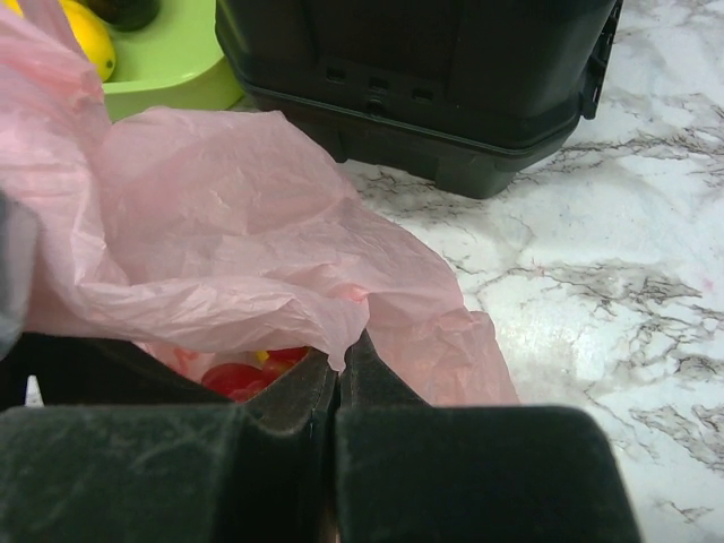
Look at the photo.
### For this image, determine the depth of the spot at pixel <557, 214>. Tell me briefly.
The camera sees the spot at pixel <557, 214> at a depth of 33.7 centimeters.

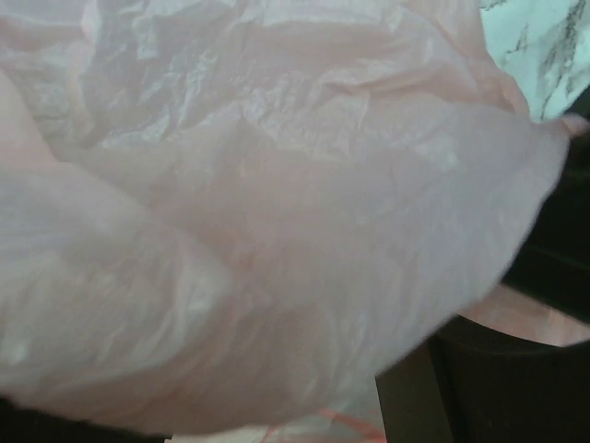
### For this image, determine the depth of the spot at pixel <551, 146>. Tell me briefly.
The camera sees the spot at pixel <551, 146> at a depth of 10.5 centimeters.

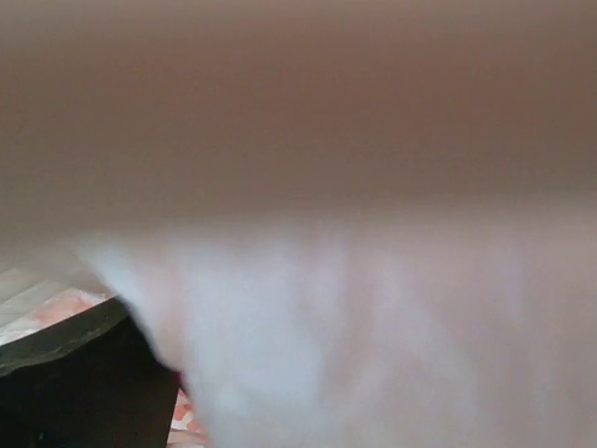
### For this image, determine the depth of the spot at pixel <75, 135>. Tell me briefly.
The camera sees the spot at pixel <75, 135> at a depth of 14.2 centimeters.

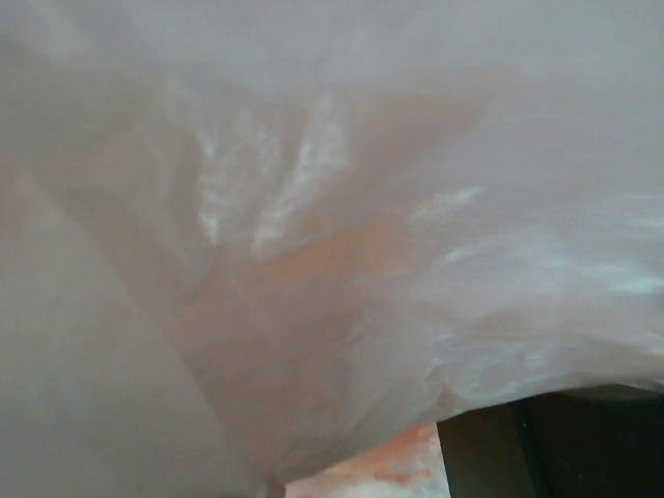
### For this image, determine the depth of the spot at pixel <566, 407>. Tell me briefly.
The camera sees the spot at pixel <566, 407> at a depth of 3.2 centimeters.

